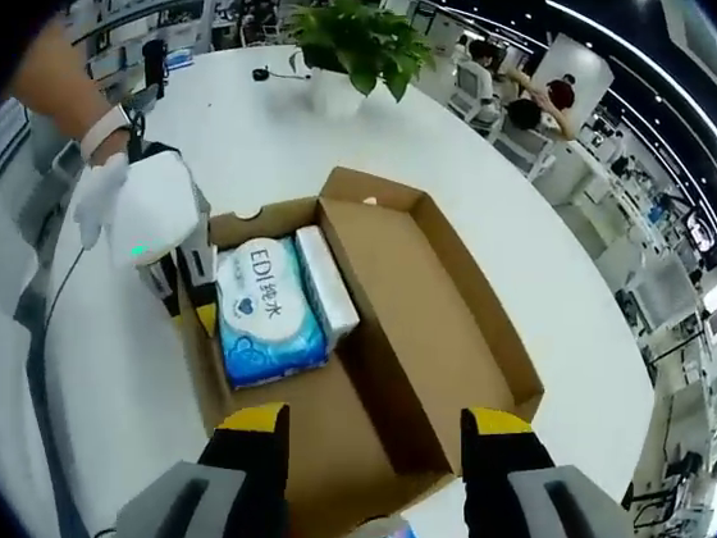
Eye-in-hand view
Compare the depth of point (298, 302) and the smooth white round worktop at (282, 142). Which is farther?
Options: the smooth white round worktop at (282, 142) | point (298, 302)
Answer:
the smooth white round worktop at (282, 142)
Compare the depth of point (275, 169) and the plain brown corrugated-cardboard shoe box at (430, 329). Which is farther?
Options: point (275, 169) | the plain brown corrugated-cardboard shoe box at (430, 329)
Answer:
point (275, 169)
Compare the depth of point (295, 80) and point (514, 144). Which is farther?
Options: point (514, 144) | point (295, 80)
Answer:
point (514, 144)
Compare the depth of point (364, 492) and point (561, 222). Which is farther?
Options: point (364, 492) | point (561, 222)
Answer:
point (561, 222)
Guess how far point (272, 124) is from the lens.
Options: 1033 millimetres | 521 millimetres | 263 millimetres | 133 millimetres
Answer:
521 millimetres
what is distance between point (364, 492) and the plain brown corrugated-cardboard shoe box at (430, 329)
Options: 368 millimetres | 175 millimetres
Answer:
175 millimetres
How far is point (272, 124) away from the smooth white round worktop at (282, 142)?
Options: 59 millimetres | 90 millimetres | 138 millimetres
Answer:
90 millimetres
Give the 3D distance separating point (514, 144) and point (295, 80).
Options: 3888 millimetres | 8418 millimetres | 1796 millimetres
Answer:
1796 millimetres
